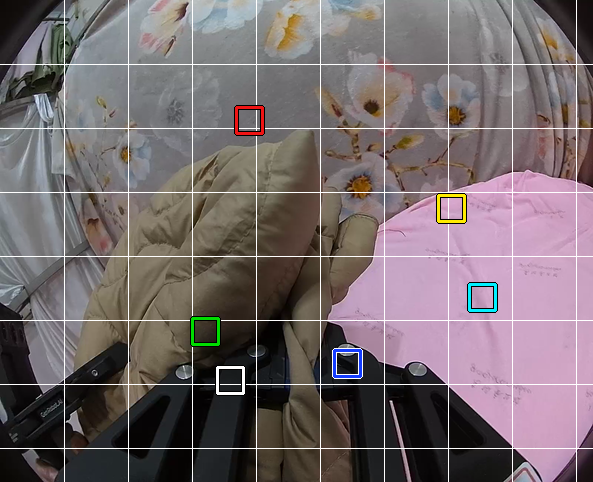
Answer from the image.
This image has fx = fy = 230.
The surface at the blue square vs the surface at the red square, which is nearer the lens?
Going with the surface at the blue square.
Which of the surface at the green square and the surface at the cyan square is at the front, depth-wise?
The surface at the green square is nearer the lens.
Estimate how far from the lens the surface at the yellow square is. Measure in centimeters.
It's about 47.5 centimeters away.
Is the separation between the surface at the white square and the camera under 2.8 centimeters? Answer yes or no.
no
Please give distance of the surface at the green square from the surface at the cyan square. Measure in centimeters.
The distance is about 39.2 centimeters.
